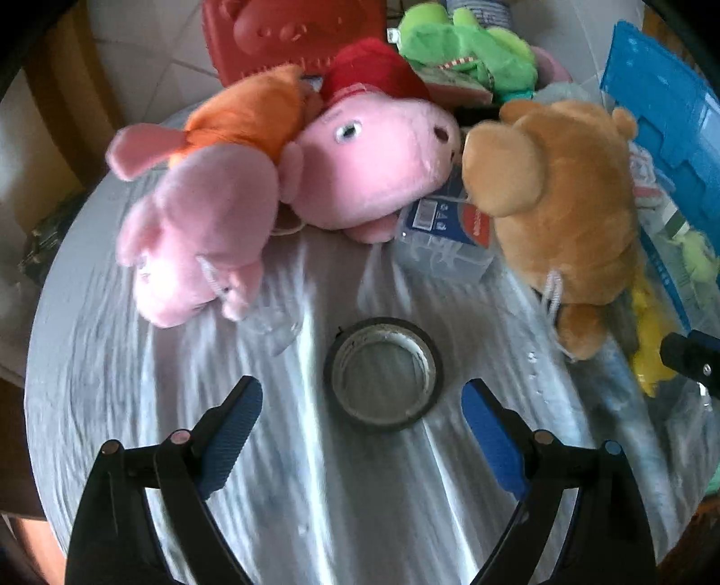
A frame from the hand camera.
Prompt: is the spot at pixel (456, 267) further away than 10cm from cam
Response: yes

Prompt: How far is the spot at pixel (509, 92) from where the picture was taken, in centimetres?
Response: The camera is 25.5cm from the spot at pixel (509, 92).

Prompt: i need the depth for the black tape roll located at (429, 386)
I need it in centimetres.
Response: Depth: 12.1cm.

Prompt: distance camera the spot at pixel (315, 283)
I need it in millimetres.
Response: The spot at pixel (315, 283) sits about 154mm away.

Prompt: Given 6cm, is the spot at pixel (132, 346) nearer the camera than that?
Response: no

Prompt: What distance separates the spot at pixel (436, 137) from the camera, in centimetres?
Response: It's roughly 10.4cm from the lens.

